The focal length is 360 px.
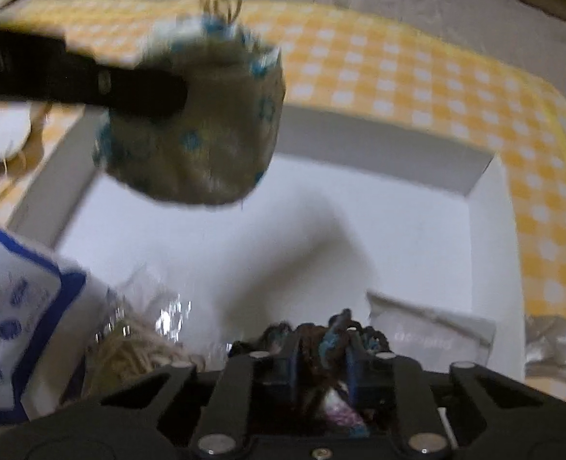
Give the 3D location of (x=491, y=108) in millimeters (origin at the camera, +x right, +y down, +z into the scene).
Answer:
(221, -137, 328)

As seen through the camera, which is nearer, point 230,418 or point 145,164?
point 230,418

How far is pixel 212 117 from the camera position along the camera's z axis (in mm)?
134

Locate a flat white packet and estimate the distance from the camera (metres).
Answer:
(433, 327), 0.180 metres

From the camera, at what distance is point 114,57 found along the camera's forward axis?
38.3cm

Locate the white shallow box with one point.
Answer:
[494,248]

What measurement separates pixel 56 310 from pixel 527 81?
0.529 m

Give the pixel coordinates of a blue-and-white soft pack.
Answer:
(3, 327)

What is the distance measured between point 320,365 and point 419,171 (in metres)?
0.193

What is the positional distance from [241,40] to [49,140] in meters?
0.286

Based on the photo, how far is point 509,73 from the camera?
367mm

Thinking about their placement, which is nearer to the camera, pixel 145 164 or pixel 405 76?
pixel 145 164

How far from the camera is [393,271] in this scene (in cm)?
22.6

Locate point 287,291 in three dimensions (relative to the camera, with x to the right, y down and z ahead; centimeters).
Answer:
(0.3, 3.8, 21.9)

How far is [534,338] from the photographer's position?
18.6 centimetres

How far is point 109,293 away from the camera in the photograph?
0.617 feet

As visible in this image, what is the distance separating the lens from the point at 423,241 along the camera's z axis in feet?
0.777

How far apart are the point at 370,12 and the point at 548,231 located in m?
0.376

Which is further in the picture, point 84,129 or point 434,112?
point 434,112

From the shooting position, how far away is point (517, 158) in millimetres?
291
